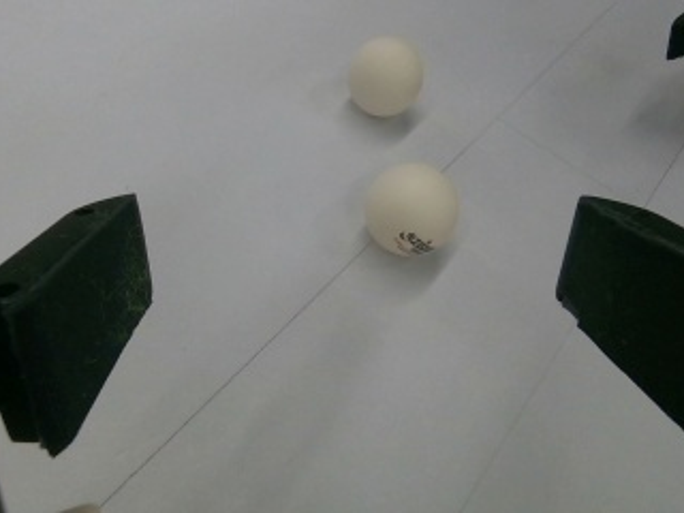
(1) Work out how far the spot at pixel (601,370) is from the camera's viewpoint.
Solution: approx. 7.8 inches
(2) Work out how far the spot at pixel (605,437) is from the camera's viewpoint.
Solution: approx. 7.2 inches
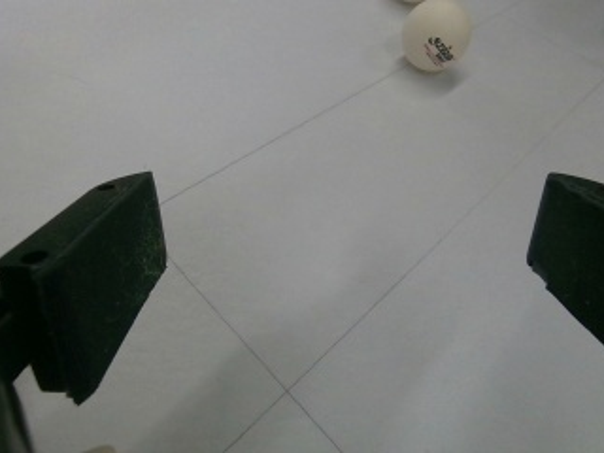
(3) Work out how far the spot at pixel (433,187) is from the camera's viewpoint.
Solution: approx. 7.6 inches
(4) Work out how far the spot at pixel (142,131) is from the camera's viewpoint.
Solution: approx. 7.8 inches
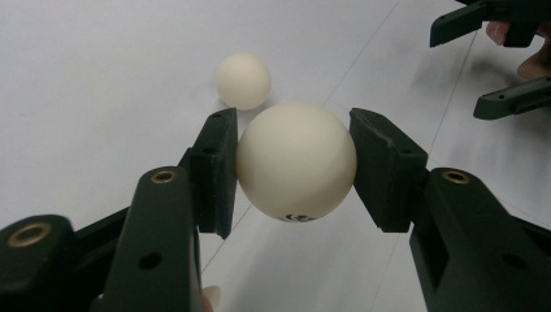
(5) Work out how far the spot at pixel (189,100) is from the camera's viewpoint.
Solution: approx. 8.4 inches
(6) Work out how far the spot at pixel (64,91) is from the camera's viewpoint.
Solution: approx. 7.9 inches
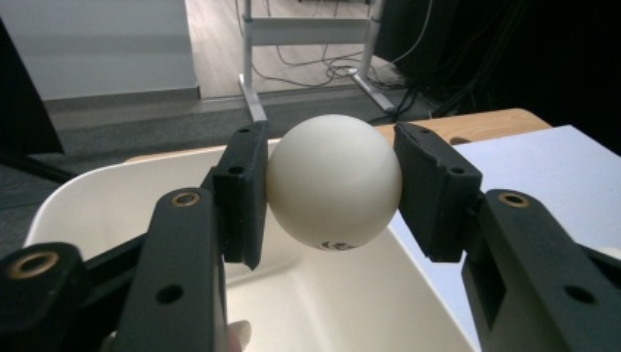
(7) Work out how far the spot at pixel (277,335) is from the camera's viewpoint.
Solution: approx. 10.6 inches
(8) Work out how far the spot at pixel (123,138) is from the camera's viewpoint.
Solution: approx. 58.0 inches
